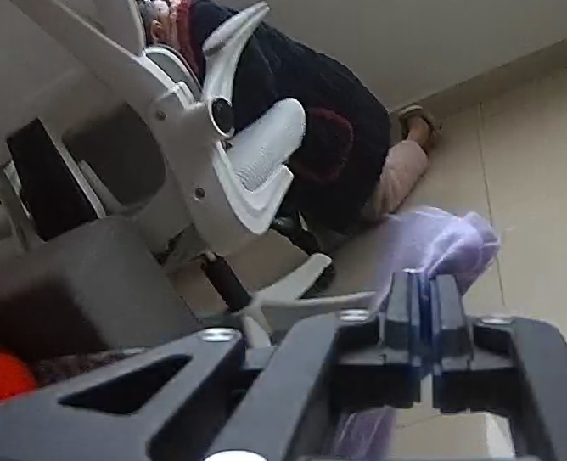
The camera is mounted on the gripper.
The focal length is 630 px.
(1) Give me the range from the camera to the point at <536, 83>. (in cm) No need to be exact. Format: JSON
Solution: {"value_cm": 188}
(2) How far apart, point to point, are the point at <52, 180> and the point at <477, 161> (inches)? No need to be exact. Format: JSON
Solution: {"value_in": 45}
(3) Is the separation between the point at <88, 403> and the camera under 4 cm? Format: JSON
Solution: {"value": false}
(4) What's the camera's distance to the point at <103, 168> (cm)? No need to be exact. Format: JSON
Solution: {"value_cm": 95}
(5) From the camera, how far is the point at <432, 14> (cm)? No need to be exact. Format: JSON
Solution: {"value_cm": 191}
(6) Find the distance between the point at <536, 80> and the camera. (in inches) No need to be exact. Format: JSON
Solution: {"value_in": 75}
